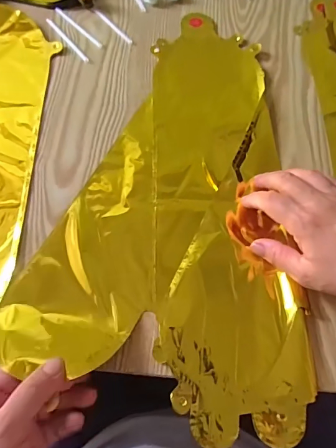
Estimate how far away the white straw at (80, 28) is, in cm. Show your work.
Endpoints: (55, 8), (101, 47)
Physical size ≈ 7.2 cm
Size in the image = √((101 − 55)² + (47 − 8)²) = 60 px
Focal length ≈ 370 px
Distance = focal length × physical size ÷ size in the image = 370 × 7.2 ÷ 60 = 44.4 cm
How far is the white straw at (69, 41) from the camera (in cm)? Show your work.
Endpoints: (46, 19), (88, 62)
Physical size ≈ 7.0 cm
Size in the image = √((88 − 46)² + (62 − 19)²) = 60 px
Distance = focal length × physical size ÷ size in the image = 370 × 7.0 ÷ 60 = 43.2 cm
